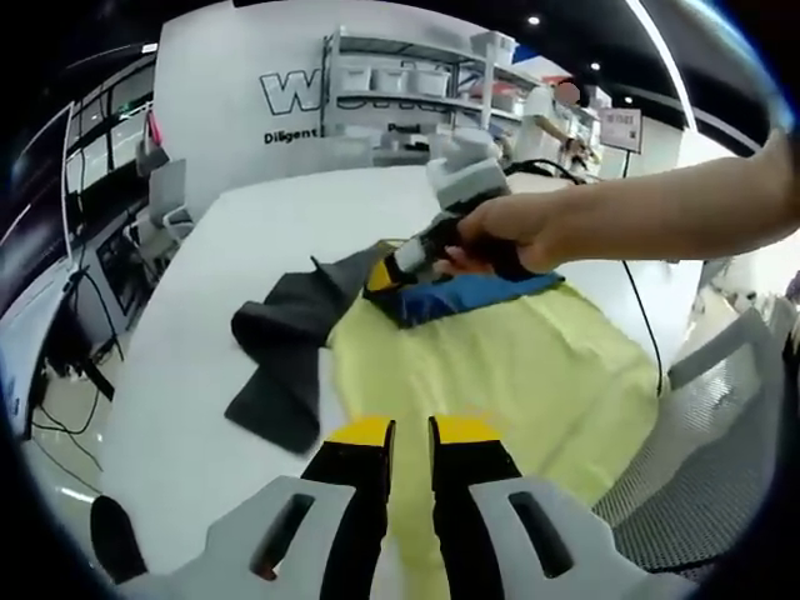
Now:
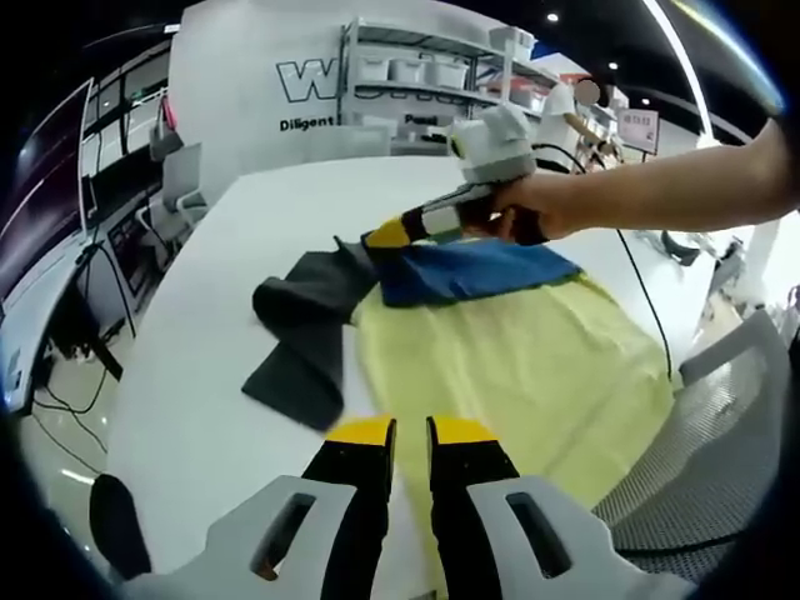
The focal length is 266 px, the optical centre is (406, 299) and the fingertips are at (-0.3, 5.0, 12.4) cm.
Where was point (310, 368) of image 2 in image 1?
[287, 392]
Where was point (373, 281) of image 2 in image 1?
[348, 302]
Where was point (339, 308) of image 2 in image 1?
[315, 331]
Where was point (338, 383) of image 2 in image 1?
[314, 407]
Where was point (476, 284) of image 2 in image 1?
[452, 299]
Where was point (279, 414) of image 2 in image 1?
[259, 438]
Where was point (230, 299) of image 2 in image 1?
[212, 323]
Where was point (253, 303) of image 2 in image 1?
[232, 328]
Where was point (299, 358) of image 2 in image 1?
[277, 382]
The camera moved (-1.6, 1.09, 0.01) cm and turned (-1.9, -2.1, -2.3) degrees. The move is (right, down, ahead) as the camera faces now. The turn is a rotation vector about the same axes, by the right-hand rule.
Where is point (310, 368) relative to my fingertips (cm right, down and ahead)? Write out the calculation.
In image 1: (287, 392)
Lens distortion: too large to triangulate
Depth by eye ≈ 20.6 cm
Right of the camera ≈ -8.0 cm
Down from the camera ≈ 5.7 cm
From the fingertips = (right, down, depth) - fingertips = (-8.0, 5.7, 20.6) - (-0.3, 5.0, 12.4) = (-7.7, 0.7, 8.2) cm
Between the fingers? no
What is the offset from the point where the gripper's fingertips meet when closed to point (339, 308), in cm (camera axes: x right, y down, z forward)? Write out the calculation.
In image 1: (315, 331)
Lens distortion: too large to triangulate
Depth by eye ≈ 25.0 cm
Right of the camera = (x - centre x) × depth / focal length = (339 - 406) × 25.0 / 266 = -6.3 cm
Down from the camera = (y - centre y) × depth / focal length = (308 - 299) × 25.0 / 266 = 0.8 cm
From the fingertips = (right, down, depth) - fingertips = (-6.3, 0.8, 25.0) - (-0.3, 5.0, 12.4) = (-6.0, -4.2, 12.6) cm
Between the fingers? no
